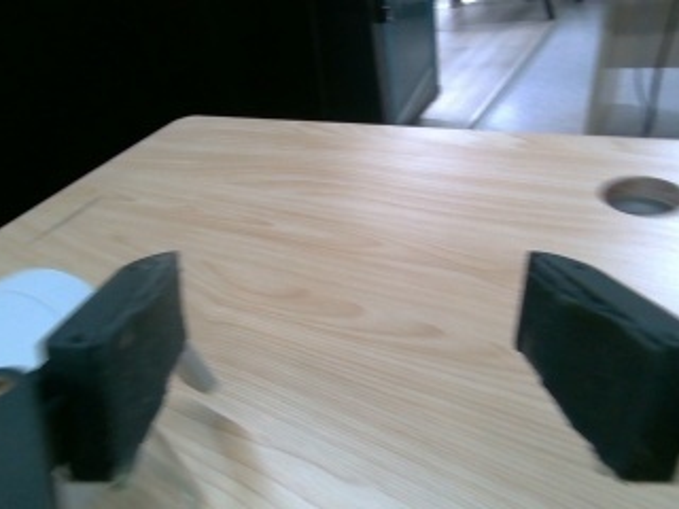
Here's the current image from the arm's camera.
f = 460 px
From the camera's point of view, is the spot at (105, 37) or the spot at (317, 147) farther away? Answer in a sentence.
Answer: From the camera's viewpoint, the farther of the spot at (317, 147) and the spot at (105, 37) is the spot at (105, 37).
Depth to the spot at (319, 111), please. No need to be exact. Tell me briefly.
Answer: The depth of the spot at (319, 111) is 1271 mm.
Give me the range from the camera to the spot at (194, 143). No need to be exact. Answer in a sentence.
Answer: The photo places the spot at (194, 143) at a depth of 547 mm.
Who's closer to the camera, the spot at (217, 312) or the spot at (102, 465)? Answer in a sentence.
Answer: Between the spot at (102, 465) and the spot at (217, 312), the nearer to the camera turns out to be the spot at (102, 465).
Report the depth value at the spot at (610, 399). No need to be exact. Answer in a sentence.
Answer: From where the picture was taken, the spot at (610, 399) is about 71 mm away.
